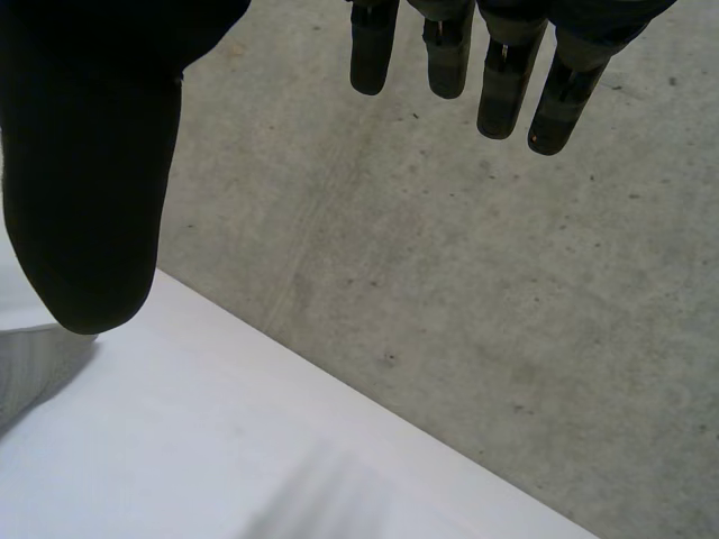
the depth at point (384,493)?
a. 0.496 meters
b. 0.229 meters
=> a.
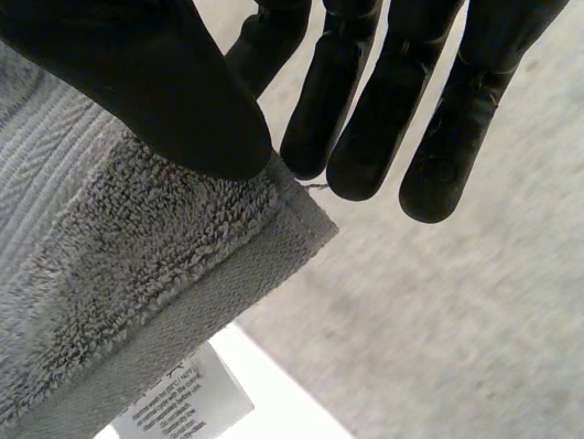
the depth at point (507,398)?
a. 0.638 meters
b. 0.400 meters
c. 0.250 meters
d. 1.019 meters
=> a.
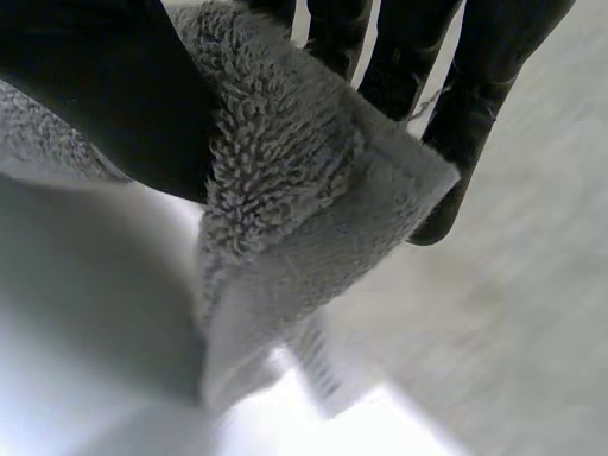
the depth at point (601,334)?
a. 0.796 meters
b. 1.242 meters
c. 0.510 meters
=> c.
